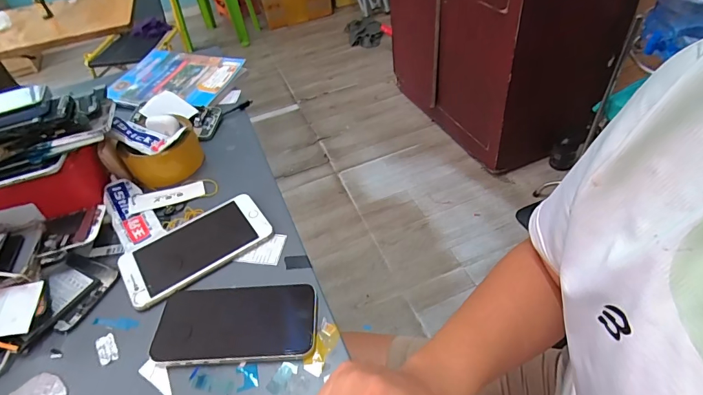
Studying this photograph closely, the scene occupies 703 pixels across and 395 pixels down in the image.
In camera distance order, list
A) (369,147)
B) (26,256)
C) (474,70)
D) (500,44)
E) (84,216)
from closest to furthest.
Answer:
(26,256) → (84,216) → (500,44) → (474,70) → (369,147)

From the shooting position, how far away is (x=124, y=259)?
0.429m

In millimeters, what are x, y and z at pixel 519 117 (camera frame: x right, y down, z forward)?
(547, -258, 1298)

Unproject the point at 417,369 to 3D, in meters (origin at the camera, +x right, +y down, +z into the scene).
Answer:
(0.055, 0.143, 0.334)

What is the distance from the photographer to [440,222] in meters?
1.346

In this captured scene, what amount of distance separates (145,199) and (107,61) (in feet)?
6.158

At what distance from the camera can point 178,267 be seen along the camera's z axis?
1.363ft

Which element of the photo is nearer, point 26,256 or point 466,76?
point 26,256

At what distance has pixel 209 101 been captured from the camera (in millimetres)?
641

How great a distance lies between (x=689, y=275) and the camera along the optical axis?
0.696ft

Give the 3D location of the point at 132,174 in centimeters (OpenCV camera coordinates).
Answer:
(-28.5, -3.0, 51.9)

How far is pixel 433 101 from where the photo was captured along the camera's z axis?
5.410 feet

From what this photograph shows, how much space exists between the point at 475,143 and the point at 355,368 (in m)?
1.326

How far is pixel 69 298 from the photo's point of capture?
401 mm

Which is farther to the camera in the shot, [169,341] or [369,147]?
[369,147]

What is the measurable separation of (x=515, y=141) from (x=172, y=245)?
3.979 ft

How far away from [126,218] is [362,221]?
38.43 inches

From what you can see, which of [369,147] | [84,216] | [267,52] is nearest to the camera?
[84,216]

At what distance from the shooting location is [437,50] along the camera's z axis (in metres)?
1.502

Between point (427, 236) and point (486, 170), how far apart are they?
0.386 meters

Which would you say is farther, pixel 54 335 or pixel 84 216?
pixel 84 216

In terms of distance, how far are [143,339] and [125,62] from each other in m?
2.109

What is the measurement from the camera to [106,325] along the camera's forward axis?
0.384m
